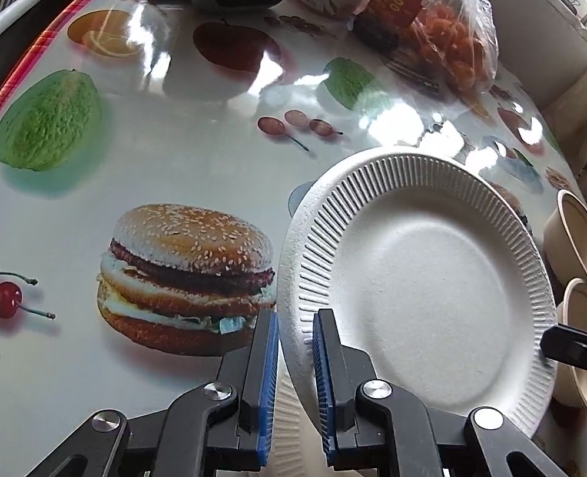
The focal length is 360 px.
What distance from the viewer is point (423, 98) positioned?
0.374m

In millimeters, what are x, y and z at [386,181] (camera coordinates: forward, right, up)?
(171, 45, 27)

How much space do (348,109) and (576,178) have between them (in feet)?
1.908

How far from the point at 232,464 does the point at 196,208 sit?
156mm

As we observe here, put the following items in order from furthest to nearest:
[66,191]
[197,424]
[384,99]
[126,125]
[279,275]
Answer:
1. [384,99]
2. [126,125]
3. [66,191]
4. [279,275]
5. [197,424]

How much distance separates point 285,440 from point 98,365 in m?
0.091

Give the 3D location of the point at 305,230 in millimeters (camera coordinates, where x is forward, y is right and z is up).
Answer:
(143, 5, 3)

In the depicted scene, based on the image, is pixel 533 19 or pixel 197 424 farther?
pixel 533 19

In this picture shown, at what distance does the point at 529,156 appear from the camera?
0.436 metres

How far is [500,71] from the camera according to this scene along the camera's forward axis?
0.566 metres

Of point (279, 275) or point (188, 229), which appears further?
point (188, 229)

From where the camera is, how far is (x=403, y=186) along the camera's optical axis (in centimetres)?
17.5

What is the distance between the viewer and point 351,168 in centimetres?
16.2

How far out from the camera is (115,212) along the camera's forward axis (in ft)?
0.590

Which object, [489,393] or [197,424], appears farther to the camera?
[489,393]

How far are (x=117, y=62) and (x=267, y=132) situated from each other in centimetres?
13.1

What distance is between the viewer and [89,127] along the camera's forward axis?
19.6 centimetres

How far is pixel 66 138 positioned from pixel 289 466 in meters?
0.217

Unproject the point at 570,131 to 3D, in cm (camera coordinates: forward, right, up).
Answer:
(66.6, 67.8, 25.5)

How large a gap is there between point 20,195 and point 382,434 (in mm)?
204

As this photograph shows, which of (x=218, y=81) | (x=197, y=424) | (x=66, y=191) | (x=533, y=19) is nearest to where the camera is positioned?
(x=197, y=424)

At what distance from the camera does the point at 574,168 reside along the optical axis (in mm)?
607

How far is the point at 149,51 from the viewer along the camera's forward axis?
24.5cm
